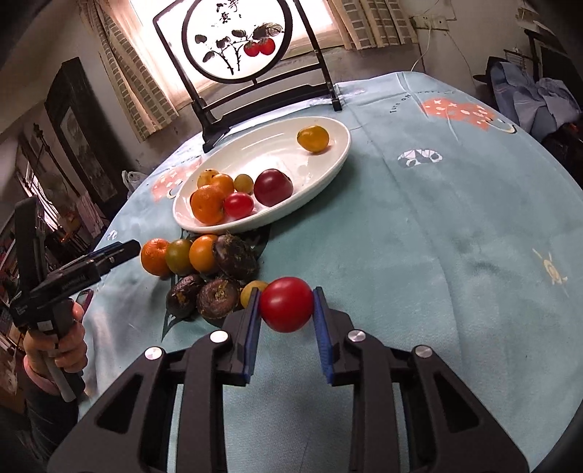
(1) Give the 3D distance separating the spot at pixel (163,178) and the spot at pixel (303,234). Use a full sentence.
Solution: In the real scene, the spot at pixel (163,178) and the spot at pixel (303,234) are separated by 45.7 cm, point to point.
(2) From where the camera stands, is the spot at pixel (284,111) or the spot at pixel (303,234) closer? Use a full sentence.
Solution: Between the spot at pixel (284,111) and the spot at pixel (303,234), the one closer to the camera is the spot at pixel (303,234).
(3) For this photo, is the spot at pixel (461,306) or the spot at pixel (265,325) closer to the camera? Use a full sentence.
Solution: Between the spot at pixel (461,306) and the spot at pixel (265,325), the one closer to the camera is the spot at pixel (461,306).
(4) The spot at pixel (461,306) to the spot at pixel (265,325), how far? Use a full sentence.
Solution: The spot at pixel (265,325) lies at a distance from the spot at pixel (461,306) of about 13.6 cm.
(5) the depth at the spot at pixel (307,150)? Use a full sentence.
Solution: Looking through the camera, the spot at pixel (307,150) is about 30.3 cm away.
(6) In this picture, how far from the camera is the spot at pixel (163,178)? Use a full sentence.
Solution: Looking through the camera, the spot at pixel (163,178) is about 48.5 cm away.
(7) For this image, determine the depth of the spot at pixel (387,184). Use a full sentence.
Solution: The picture puts the spot at pixel (387,184) at a depth of 20.1 cm.
